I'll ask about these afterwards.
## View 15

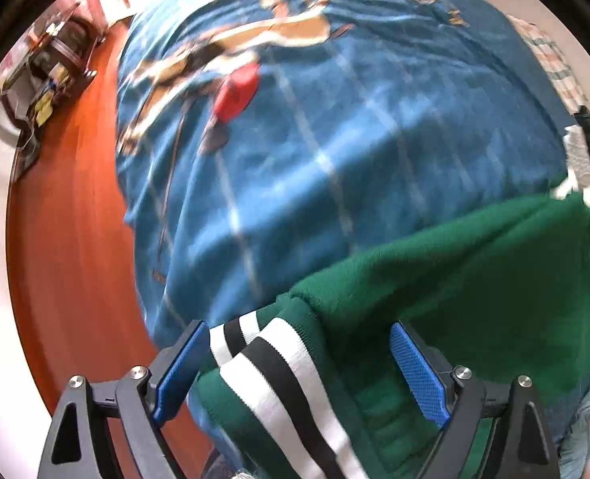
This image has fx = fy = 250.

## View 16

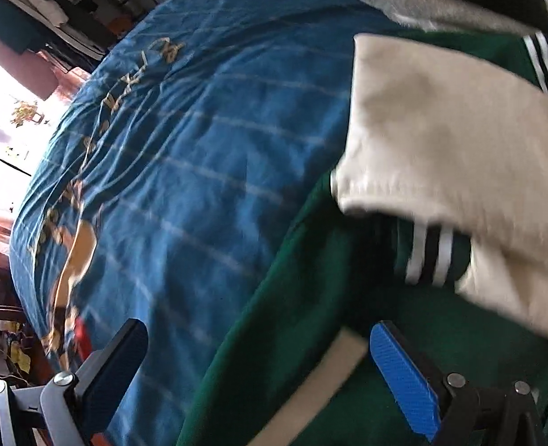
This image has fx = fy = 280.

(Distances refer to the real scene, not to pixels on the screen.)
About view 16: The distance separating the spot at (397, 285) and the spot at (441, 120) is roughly 5 in.
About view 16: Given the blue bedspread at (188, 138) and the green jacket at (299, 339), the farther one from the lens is the blue bedspread.
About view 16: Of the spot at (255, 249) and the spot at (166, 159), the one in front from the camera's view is the spot at (255, 249).
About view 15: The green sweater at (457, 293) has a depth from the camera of 5 in.
